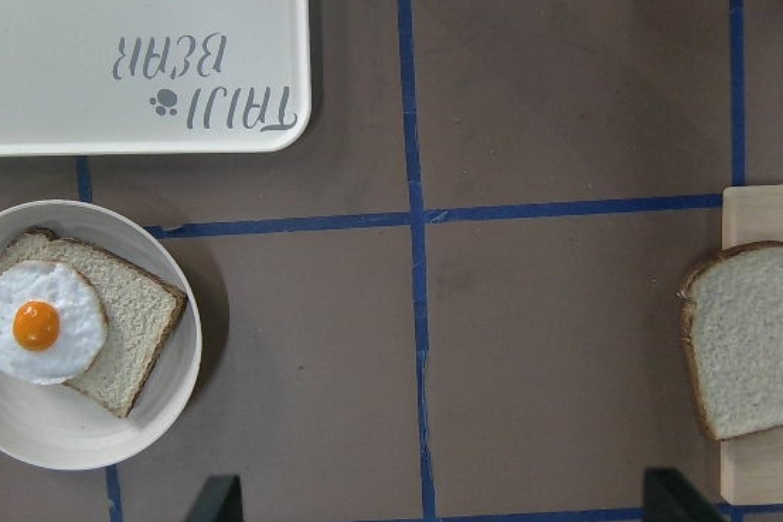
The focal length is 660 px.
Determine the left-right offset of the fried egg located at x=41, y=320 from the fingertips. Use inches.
10.1 left
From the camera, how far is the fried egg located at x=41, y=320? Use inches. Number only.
18.2
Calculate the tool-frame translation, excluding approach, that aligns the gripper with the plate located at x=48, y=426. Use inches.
10.7 left and 4.5 down
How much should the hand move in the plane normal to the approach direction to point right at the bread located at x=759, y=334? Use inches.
9.9 right and 1.5 down
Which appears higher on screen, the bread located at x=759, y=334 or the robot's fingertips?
the bread located at x=759, y=334
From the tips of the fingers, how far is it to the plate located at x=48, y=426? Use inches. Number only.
17.3
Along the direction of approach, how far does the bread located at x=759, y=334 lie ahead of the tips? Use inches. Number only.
12.1
